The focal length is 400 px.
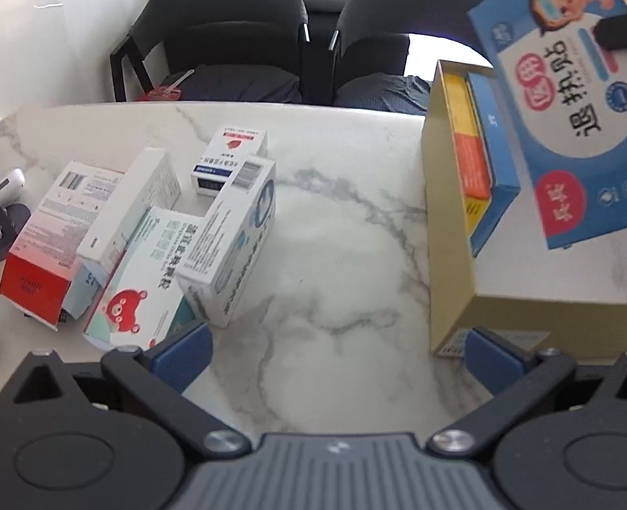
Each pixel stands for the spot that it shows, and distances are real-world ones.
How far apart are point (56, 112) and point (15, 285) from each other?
1.118 feet

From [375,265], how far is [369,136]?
183mm

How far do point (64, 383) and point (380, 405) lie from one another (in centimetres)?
26.6

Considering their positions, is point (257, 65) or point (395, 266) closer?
point (395, 266)

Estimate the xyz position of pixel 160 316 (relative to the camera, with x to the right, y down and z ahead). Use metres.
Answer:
(-0.121, 0.049, 0.292)

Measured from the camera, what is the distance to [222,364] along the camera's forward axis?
0.316 metres

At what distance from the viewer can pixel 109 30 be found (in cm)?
78.7

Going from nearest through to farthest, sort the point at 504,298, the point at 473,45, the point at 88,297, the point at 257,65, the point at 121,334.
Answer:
the point at 504,298 < the point at 121,334 < the point at 88,297 < the point at 473,45 < the point at 257,65

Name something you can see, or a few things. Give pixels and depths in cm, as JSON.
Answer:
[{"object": "blue box", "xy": [496, 170], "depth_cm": 29.2}, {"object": "open tan cardboard box", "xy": [452, 277], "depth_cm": 27.8}, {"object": "white marble table", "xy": [336, 245], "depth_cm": 38.2}]

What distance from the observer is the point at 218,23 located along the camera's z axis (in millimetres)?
1000

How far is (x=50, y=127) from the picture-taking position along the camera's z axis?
1.589ft

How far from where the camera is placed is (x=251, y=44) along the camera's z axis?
3.426ft

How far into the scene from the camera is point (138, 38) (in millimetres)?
864

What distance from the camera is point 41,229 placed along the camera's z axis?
0.331 metres

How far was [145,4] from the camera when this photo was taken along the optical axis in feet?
2.980

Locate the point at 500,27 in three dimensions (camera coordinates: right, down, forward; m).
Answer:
(0.113, -0.139, 0.193)

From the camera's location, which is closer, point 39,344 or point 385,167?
point 39,344

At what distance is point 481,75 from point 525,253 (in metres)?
0.200
